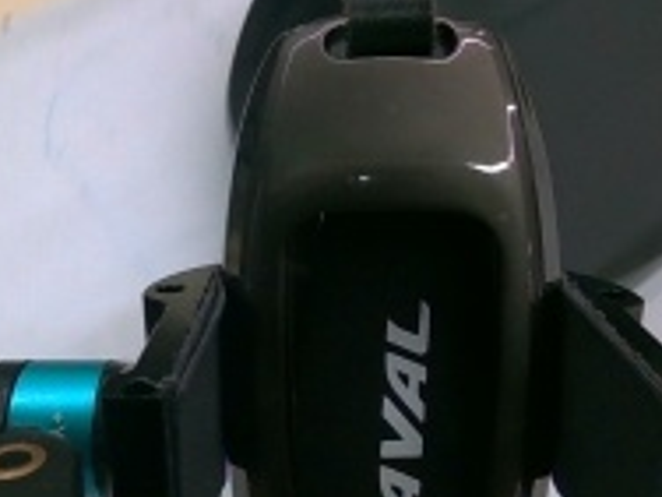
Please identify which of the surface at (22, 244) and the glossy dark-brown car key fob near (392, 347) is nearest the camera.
The glossy dark-brown car key fob near (392, 347).
